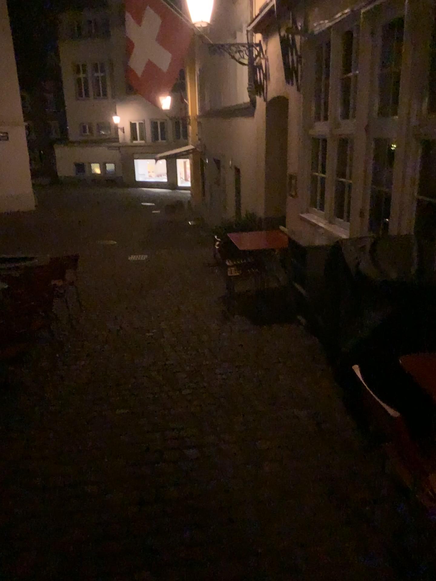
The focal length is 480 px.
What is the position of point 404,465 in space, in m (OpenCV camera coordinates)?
(0.66, 0.64, 1.70)

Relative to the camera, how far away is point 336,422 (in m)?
3.03

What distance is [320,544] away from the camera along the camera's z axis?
6.60 ft

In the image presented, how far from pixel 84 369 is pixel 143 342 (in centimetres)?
73

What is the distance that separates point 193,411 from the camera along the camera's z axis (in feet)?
10.8

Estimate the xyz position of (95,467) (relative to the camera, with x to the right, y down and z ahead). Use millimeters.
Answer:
(-675, 1017, 2676)

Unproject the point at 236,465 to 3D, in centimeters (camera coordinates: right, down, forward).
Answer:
(10, 99, 263)

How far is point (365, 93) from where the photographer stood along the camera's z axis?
4219 millimetres

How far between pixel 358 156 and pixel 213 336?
2.20 metres

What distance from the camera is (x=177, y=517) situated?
87.7 inches

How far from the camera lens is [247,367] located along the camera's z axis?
4.00 metres

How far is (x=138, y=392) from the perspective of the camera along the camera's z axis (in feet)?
12.0

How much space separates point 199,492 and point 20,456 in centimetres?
113

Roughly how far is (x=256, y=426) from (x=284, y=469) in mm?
508

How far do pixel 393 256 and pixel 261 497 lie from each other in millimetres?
1608

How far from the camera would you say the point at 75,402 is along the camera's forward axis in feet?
11.5

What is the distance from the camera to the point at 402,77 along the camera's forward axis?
3533 mm
